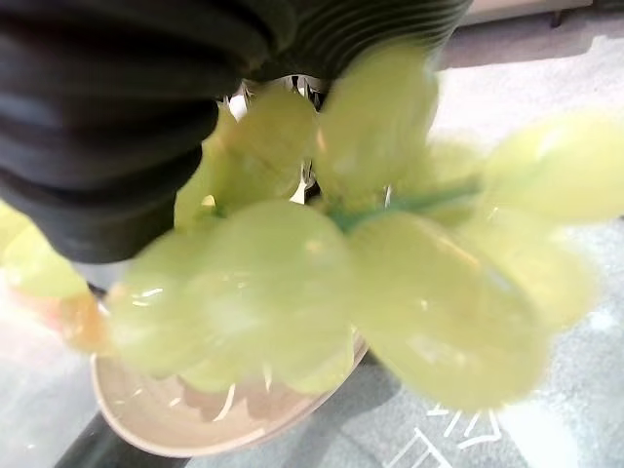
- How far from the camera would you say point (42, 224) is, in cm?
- 6.2 centimeters.
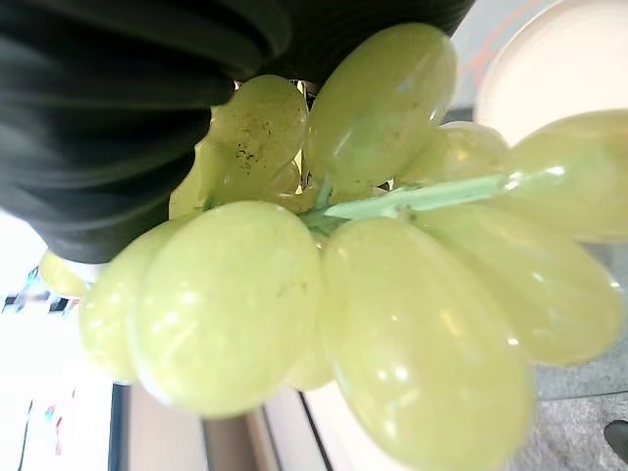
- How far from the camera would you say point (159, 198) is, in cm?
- 6.3 centimeters.
